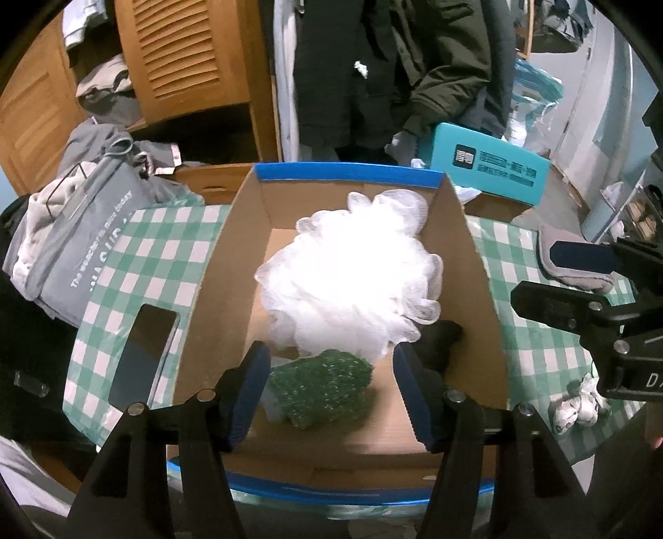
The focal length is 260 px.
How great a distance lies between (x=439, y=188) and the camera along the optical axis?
263 mm

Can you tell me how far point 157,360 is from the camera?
0.833 ft

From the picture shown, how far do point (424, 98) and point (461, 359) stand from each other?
48.7 cm

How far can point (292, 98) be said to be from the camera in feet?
1.59

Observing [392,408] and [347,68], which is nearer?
[392,408]

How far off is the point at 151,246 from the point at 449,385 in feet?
1.52

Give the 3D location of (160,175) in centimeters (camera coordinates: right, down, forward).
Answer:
(-60.5, -37.3, 70.4)

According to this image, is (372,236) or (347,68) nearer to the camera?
(372,236)

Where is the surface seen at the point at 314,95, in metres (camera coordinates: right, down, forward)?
(-0.034, -0.385, 0.428)

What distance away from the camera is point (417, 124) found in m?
0.44

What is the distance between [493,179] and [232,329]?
59.5 cm

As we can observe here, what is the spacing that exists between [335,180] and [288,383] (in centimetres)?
21.7

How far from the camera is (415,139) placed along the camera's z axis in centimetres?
52.3

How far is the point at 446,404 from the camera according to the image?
0.07 metres

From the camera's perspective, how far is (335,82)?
405mm

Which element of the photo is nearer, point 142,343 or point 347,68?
point 142,343

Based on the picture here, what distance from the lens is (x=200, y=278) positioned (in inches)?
12.68

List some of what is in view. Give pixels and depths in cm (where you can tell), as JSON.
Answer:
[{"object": "worktop", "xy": [158, 265], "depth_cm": 33.1}, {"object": "open cardboard box", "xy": [216, 299], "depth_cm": 20.5}, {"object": "dark phone", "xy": [145, 357], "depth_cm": 25.4}, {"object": "white mesh bath pouf", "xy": [352, 282]}]
